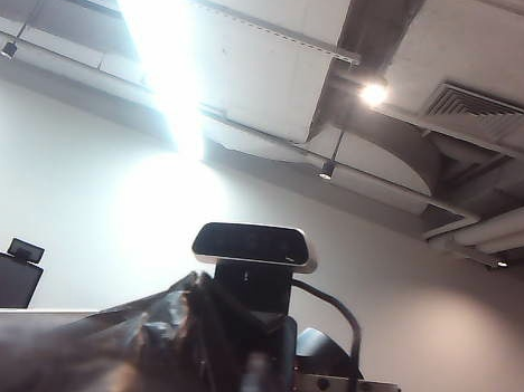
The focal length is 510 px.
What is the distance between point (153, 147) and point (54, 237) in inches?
52.98

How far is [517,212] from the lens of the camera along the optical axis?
4108 mm

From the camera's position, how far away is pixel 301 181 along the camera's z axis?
5.477 meters

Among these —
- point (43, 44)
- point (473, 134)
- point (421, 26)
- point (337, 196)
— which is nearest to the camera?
point (421, 26)

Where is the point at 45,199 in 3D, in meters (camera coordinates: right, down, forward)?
(-2.163, 0.034, 5.014)

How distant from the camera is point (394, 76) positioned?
11.887 feet

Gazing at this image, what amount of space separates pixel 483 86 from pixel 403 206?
2327 millimetres

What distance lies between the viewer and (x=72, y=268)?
4.814 m

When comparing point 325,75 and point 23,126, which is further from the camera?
point 23,126

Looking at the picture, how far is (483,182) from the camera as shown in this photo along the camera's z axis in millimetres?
4708

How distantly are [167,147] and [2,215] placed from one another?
1.742 metres

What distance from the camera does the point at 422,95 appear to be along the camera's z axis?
372.5 centimetres

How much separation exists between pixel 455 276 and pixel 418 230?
580 millimetres

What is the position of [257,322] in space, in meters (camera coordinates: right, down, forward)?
(-0.002, 0.062, 0.254)

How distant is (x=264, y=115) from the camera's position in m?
4.222

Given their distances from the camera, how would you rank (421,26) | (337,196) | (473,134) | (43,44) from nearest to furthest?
1. (421,26)
2. (473,134)
3. (43,44)
4. (337,196)

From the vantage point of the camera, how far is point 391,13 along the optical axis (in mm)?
3334

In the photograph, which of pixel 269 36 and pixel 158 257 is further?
pixel 158 257

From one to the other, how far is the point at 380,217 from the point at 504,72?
2558 millimetres

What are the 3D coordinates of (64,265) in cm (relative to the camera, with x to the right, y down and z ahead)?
(-187.9, 67.0, 481.5)

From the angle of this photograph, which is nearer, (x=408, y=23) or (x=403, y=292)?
(x=408, y=23)

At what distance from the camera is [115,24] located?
15.510 feet

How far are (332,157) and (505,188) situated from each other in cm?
146.0
